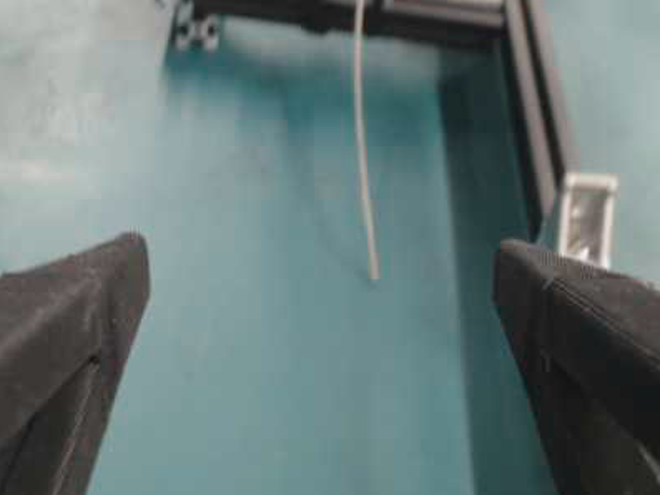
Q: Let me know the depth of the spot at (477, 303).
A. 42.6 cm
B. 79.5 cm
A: A
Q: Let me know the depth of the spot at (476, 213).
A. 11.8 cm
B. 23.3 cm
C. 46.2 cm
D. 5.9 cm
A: C
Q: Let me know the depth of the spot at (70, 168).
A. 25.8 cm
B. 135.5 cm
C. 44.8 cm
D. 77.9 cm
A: C
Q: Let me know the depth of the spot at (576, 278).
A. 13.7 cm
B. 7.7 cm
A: A
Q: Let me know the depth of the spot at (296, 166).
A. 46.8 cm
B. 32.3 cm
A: A
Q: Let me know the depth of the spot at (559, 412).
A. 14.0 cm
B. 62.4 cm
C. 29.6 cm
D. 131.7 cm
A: A
